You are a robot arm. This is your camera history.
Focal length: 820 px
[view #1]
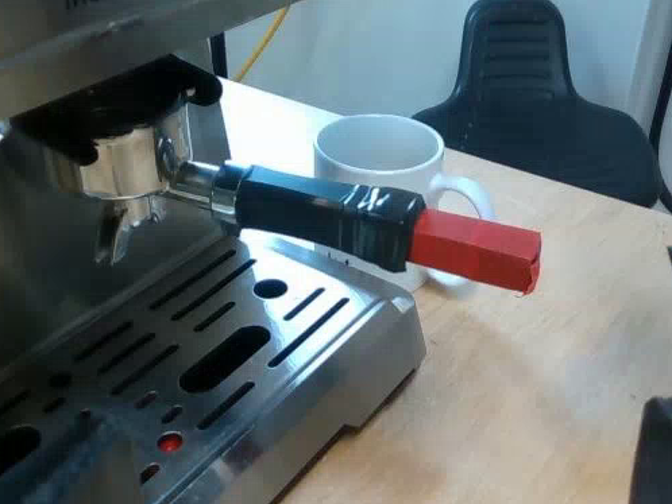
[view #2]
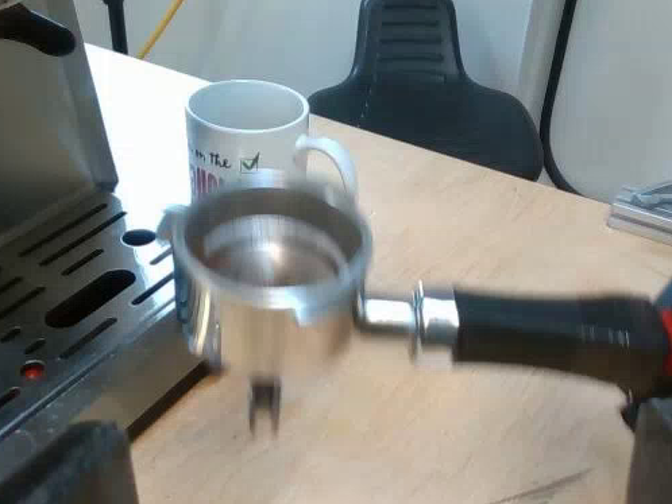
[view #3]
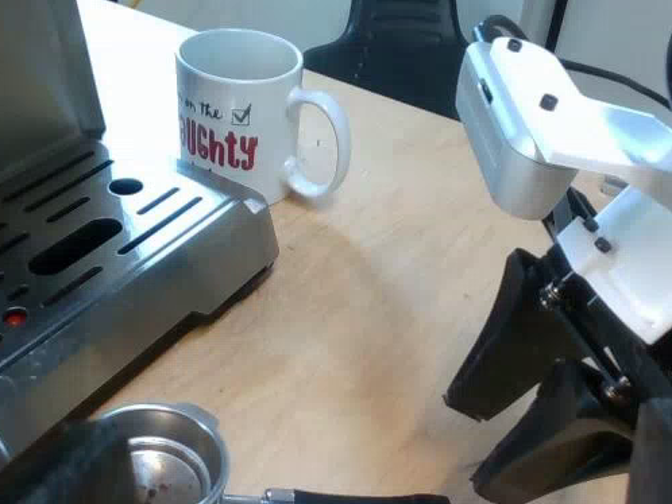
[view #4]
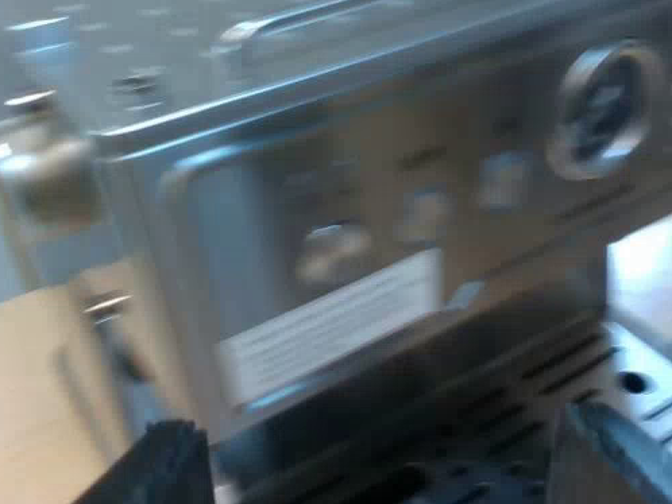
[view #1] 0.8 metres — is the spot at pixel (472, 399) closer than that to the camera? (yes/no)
yes
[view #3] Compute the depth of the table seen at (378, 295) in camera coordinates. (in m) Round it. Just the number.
0.50
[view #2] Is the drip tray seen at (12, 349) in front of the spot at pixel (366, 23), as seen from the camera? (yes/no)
yes
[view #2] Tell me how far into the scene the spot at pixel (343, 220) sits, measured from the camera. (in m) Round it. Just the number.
0.28
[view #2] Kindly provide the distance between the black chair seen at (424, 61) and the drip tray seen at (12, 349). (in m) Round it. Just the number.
0.96
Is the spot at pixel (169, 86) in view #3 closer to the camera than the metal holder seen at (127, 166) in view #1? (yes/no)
no
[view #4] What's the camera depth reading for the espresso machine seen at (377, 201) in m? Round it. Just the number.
0.22
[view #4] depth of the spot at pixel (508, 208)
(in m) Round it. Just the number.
0.25
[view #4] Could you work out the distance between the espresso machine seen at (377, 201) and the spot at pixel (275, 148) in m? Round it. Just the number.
0.04
